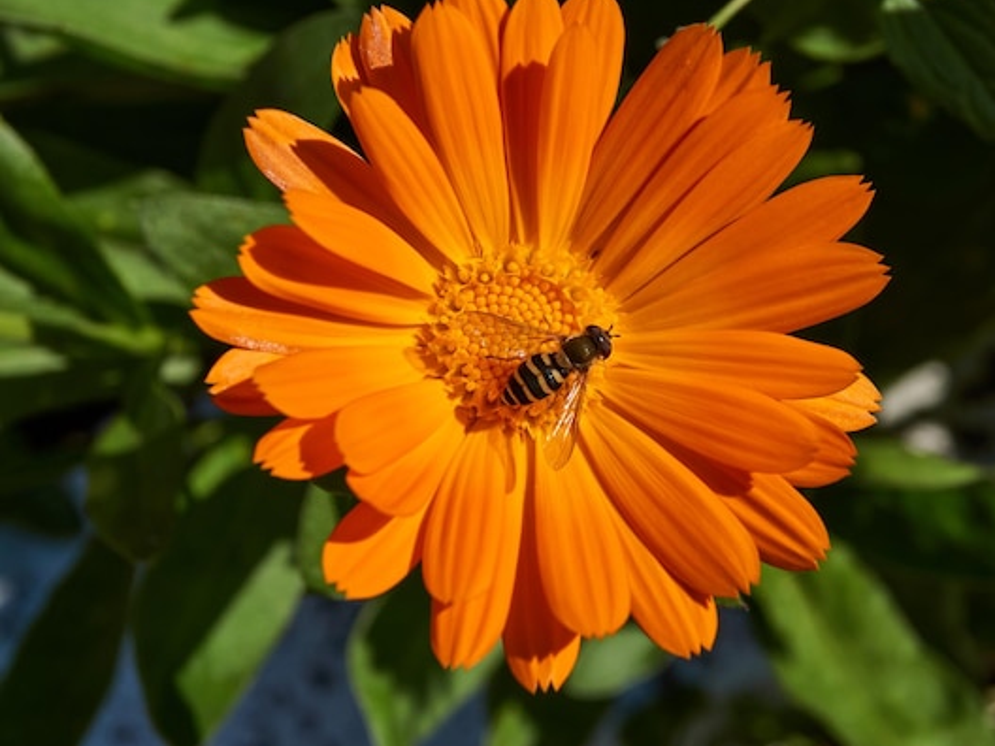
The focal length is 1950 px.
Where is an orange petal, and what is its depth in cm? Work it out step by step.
Location: (760, 289)
Edge pixels: (622, 306), (884, 274)
Apparent size = √((884 − 622)² + (306 − 274)²) = 264 px
True size ≈ 2.2 cm
Depth = focal length × true size ÷ apparent size = 1950 × 2.2 ÷ 264 = 16.2 cm
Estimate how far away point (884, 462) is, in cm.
23.3
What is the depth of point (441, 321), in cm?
18.1
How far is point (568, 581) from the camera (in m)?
0.16
